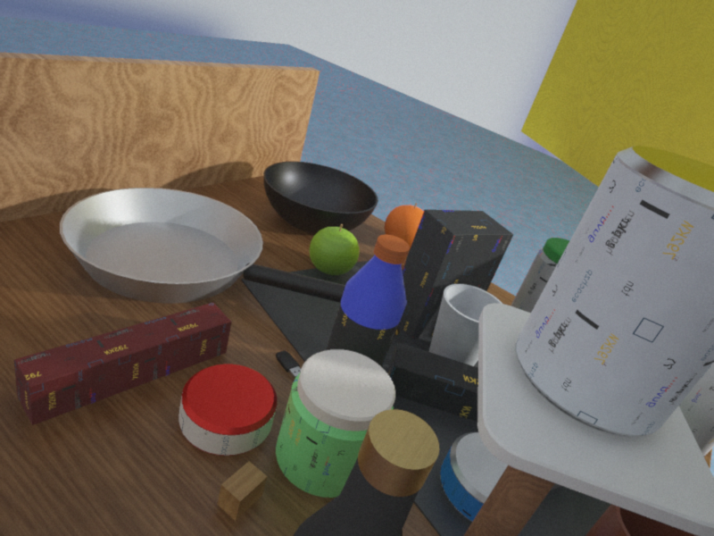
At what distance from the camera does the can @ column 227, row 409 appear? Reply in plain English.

I'd estimate 446 mm.

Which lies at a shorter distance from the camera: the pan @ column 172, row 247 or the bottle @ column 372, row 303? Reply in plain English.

The bottle is nearer the lens.

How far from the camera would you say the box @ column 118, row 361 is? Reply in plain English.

It's about 452 mm away.

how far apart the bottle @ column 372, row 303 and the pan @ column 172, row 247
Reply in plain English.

Estimated: 359 mm.

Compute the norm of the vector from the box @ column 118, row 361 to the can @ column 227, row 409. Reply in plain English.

They're about 106 mm apart.

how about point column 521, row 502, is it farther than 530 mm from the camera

no

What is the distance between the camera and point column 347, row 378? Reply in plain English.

That's 427 mm.

